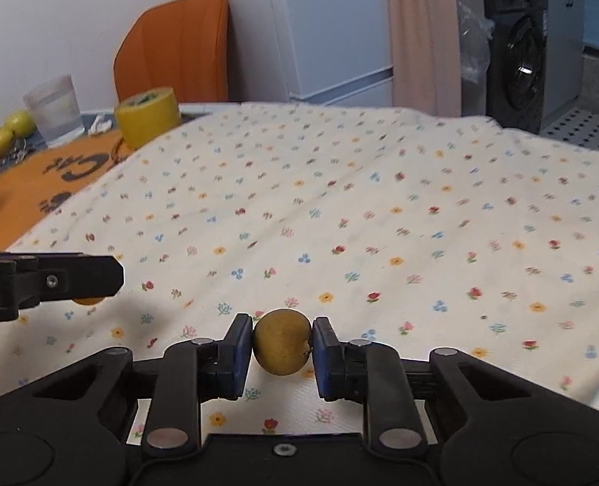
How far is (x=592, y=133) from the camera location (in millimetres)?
1712

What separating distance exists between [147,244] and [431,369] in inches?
9.43

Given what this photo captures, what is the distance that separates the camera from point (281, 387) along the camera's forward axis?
177 mm

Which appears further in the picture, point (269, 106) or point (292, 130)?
point (269, 106)

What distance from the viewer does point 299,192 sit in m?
0.301

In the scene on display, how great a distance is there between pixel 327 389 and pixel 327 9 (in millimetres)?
946

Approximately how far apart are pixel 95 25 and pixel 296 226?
3.840 ft

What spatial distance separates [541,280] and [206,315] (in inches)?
7.58

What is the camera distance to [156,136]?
437 mm

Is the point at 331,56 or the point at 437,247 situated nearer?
the point at 437,247

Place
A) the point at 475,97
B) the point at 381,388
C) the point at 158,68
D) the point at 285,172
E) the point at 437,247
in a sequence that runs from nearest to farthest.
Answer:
the point at 381,388 → the point at 437,247 → the point at 285,172 → the point at 158,68 → the point at 475,97

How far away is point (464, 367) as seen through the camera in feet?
0.277

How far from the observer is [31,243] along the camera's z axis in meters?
0.304

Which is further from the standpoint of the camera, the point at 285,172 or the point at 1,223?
the point at 1,223

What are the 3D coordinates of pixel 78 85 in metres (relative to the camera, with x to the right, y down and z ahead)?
(-0.698, -0.496, 1.046)

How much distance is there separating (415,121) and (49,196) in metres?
0.411

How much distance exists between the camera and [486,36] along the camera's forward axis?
111.7 centimetres

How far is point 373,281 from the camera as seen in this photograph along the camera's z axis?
0.219m

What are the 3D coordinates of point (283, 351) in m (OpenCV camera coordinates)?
(-0.005, 0.036, 0.129)

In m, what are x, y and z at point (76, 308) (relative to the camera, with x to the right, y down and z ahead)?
(-0.151, 0.046, 0.237)

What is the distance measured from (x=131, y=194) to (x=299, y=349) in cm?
26.1

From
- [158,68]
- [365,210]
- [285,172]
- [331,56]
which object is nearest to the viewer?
[365,210]

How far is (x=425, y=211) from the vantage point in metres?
0.260
